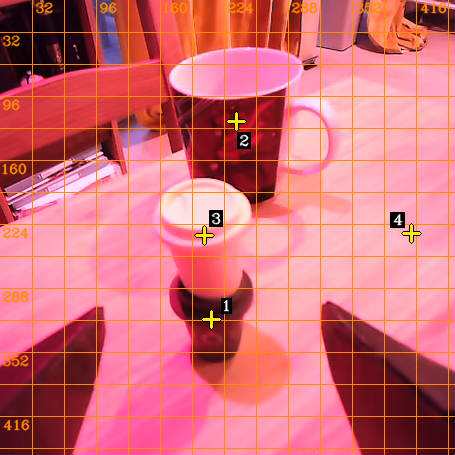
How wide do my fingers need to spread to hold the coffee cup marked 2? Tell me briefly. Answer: In reality, the coffee cup marked 2 is 8.9 centimetres wide.
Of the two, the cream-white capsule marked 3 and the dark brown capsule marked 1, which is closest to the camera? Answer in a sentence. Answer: Comparing the cream-white capsule marked 3 with the dark brown capsule marked 1, the nearer to the camera is the cream-white capsule.
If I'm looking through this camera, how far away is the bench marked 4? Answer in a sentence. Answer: Relative to the camera, the bench marked 4 sits at a depth of 26.7 centimetres.
